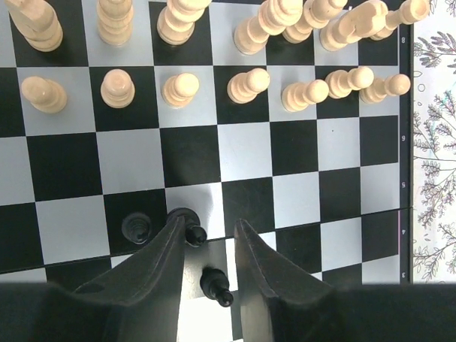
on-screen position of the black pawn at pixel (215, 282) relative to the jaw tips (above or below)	below
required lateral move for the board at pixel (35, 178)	left
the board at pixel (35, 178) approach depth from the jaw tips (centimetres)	1.9
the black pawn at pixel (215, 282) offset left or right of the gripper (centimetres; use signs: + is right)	0.2
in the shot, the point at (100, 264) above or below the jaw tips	below
